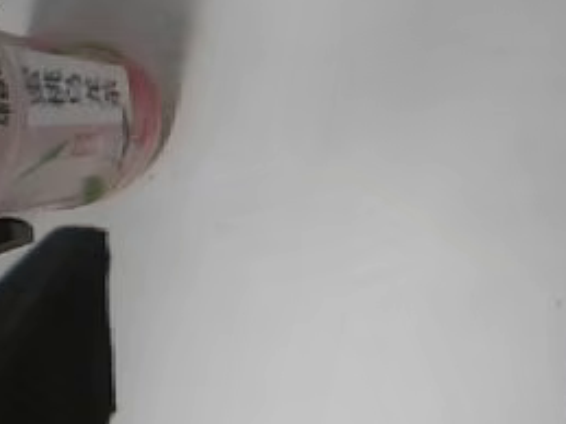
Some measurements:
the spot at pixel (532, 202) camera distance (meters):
0.394
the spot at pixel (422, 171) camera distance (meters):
0.400
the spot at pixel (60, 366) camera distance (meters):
0.106
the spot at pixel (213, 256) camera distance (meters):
0.419
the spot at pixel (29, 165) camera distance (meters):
0.293
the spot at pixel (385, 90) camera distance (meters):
0.399
